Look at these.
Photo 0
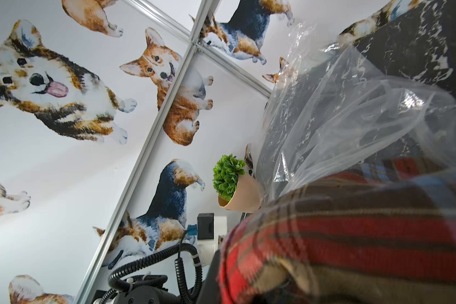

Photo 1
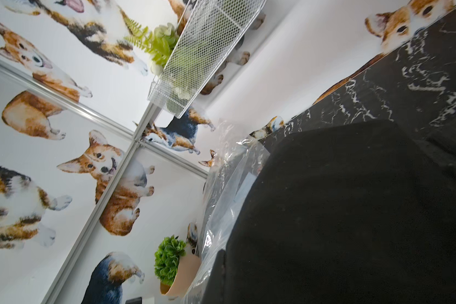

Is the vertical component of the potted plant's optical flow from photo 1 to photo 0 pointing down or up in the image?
Up.
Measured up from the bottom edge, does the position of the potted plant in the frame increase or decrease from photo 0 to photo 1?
Decrease.
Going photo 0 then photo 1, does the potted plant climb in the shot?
No.
